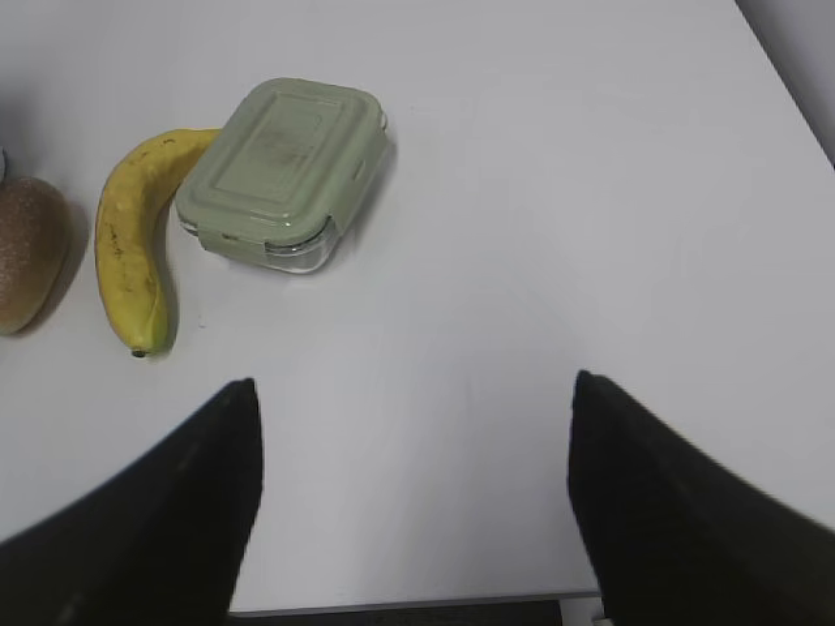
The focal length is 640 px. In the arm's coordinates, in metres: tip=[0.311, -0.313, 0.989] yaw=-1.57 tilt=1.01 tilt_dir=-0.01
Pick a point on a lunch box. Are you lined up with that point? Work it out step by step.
Lunch box: at (282, 170)
Spot straight below the gripper: (401, 600)
Error right in the image ≈ -0.074 m
Error up in the image ≈ 0.236 m
Image right, in the arm's axes = (cos(yaw), sin(yaw)) = (cos(-1.57), sin(-1.57)) = (0.001, -1.000)
Image up, in the arm's axes = (-sin(yaw), cos(yaw)) = (1.000, 0.001)
Move = error right × image right + error up × image up = -0.074 × (0.001, -1.000) + 0.236 × (1.000, 0.001) = (0.236, 0.074) m
New position = tip + move = (0.311, -0.313) + (0.236, 0.074) = (0.547, -0.239) m
Length of the move = √(0.236² + 0.074²) = 0.247 m
Lined up (within 0.02 m)? 0.247 ≥ 0.02, so no
